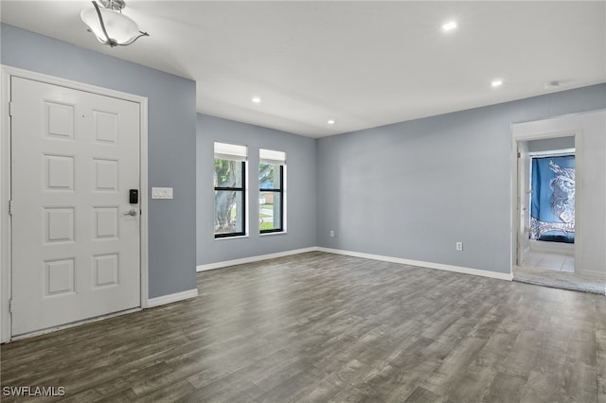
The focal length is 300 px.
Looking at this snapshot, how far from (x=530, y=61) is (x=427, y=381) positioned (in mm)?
3221

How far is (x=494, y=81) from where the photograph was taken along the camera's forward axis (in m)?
3.65

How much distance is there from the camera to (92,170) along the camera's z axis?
114 inches

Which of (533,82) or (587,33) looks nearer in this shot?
(587,33)

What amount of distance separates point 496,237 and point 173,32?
4830mm

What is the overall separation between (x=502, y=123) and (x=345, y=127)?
2601mm

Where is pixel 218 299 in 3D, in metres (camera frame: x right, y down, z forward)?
(-0.98, 1.13, 3.51)

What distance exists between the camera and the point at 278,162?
20.6 ft

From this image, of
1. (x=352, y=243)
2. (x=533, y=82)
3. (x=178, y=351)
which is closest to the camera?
(x=178, y=351)

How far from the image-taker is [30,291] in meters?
2.56

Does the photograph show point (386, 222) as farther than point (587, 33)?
Yes

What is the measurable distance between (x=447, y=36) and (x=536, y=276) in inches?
153

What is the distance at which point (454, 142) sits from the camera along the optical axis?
4.93m

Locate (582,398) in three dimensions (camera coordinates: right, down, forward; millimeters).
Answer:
(1614, 1139, 1754)

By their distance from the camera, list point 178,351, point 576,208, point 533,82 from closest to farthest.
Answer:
1. point 178,351
2. point 533,82
3. point 576,208

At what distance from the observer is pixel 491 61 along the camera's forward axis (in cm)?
312

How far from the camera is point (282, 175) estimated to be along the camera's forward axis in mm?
6500

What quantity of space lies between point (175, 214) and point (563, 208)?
7.98 metres

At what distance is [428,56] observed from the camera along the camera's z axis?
3.00 m

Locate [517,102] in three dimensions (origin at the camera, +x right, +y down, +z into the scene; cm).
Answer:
(303, -140, 430)

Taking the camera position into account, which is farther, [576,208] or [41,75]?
[576,208]

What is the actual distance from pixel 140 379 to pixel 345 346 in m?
1.42

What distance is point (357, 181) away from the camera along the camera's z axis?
6266 millimetres
